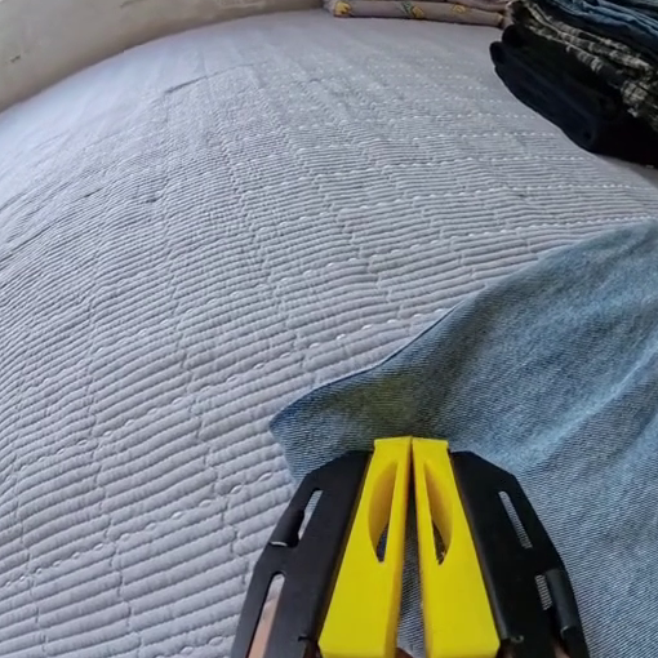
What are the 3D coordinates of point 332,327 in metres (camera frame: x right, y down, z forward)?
(0.002, -0.001, 0.239)

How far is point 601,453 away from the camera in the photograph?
0.442 ft

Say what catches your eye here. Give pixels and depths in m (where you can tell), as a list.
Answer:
- blue jeans (594, 417)
- grey quilted bed (155, 288): 0.283 m

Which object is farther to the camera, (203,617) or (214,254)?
(214,254)

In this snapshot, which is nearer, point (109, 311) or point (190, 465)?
point (190, 465)

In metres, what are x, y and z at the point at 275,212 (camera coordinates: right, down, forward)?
(-0.050, -0.105, 0.329)

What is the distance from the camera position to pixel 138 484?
186 millimetres

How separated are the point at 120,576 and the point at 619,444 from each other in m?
0.273

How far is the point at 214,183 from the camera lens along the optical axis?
37.1cm

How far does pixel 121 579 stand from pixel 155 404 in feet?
0.339

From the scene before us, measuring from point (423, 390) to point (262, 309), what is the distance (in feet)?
0.434

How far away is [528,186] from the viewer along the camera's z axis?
0.363 m

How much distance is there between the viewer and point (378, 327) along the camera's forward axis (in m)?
0.237

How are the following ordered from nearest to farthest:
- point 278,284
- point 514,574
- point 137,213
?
point 514,574, point 278,284, point 137,213

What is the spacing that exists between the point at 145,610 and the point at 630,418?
27.3 centimetres

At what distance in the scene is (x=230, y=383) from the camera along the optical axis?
219 mm

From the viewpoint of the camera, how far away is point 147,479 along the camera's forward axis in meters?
0.187

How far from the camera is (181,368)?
230mm
